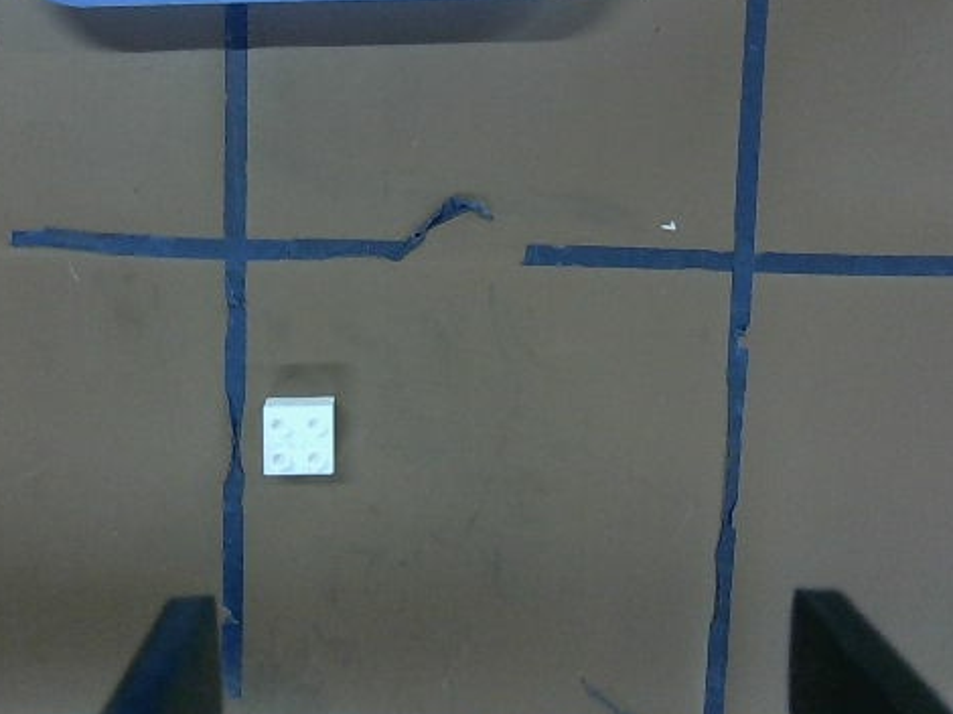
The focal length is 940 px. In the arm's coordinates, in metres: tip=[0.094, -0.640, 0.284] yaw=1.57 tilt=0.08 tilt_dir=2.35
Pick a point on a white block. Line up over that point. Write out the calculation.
White block: at (297, 420)
Going straight down, the gripper lands at: (422, 368)
Error right in the image ≈ -0.058 m
Error up in the image ≈ -0.019 m
Image right, in the arm's axes = (cos(yaw), sin(yaw)) = (cos(1.57), sin(1.57)) = (0.001, 1.000)
Image up, in the arm's axes = (-sin(yaw), cos(yaw)) = (-1.000, 0.001)
Move = error right * image right + error up * image up = -0.058 * (0.001, 1.000) + (-0.019) * (-1.000, 0.001) = (0.019, -0.058) m
Goal = tip + move = (0.094, -0.640) + (0.019, -0.058) = (0.113, -0.698) m
Length of the move = sqrt(0.019^2 + (-0.058)^2) = 0.061 m
Lined up to begin with (within 0.02 m)? 0.061 >= 0.02, so no
